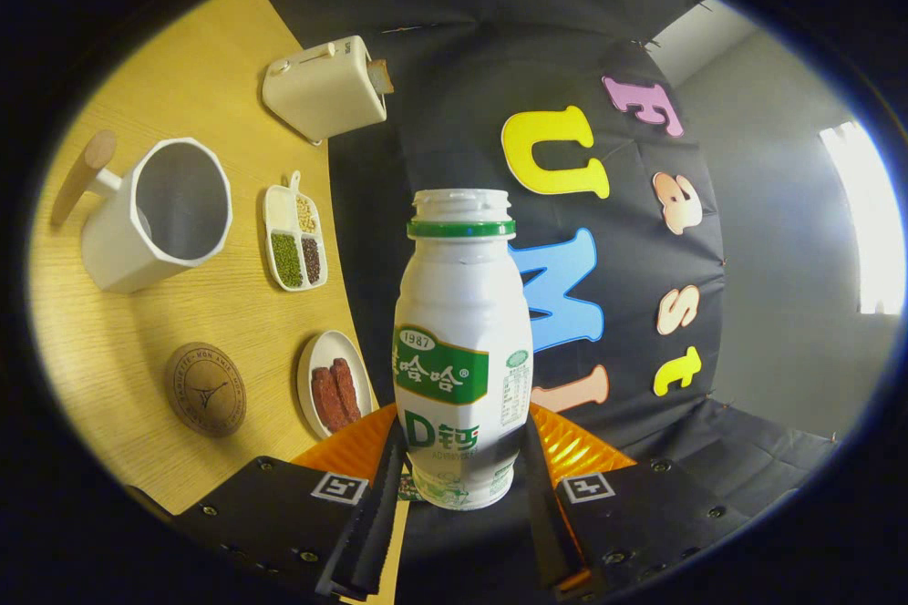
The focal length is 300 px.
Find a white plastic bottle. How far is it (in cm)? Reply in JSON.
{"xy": [462, 339], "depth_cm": 9.2}
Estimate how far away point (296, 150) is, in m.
0.549
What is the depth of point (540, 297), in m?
0.847
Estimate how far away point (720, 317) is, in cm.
94.5
